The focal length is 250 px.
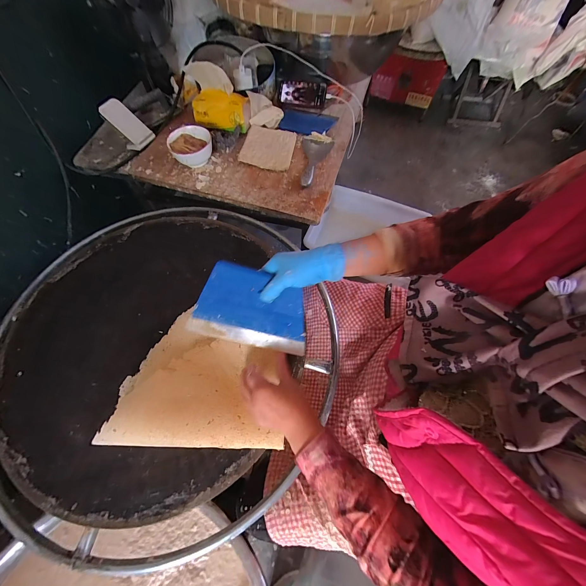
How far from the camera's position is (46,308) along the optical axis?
0.513m

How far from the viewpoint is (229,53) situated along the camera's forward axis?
2.971ft

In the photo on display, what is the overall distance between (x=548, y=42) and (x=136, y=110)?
177.6 cm

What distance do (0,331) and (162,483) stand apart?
508mm

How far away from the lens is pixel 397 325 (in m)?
0.511

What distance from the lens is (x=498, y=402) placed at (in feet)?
0.567

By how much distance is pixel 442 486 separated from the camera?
179 millimetres

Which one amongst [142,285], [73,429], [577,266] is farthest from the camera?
[142,285]

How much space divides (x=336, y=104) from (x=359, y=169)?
75.6cm

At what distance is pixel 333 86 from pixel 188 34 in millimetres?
657

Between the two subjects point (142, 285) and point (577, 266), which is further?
point (142, 285)

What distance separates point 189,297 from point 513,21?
1.763 m

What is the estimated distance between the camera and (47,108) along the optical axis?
2.462 feet

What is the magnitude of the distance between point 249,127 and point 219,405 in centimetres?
78.7

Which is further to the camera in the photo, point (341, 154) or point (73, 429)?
point (341, 154)

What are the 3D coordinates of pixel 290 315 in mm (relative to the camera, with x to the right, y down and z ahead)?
(-4, 36, 406)

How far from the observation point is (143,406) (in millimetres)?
381

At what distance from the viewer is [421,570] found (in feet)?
0.796

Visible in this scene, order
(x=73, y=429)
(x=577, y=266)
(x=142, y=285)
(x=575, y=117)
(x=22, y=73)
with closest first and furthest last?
(x=577, y=266)
(x=73, y=429)
(x=142, y=285)
(x=22, y=73)
(x=575, y=117)

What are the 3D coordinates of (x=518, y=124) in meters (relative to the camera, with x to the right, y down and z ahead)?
(1.320, -0.986, 1.447)

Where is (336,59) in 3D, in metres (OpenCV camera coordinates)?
(0.137, -0.736, 0.779)

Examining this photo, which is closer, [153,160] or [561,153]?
[153,160]

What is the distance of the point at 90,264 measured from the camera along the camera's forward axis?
1.833ft
